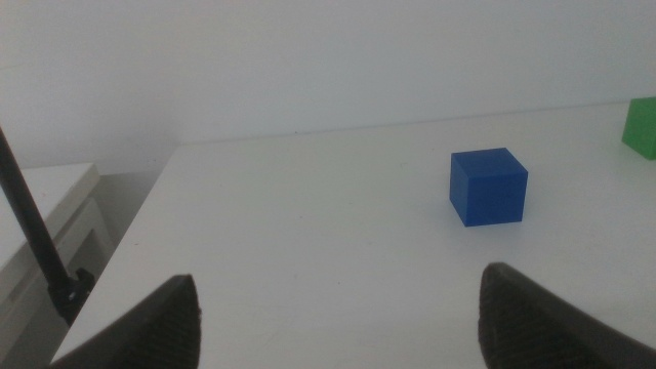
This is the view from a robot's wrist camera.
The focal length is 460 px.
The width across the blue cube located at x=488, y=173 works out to 66 mm.
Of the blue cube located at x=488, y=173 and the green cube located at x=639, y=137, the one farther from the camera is the green cube.
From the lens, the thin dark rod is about 403 mm away.
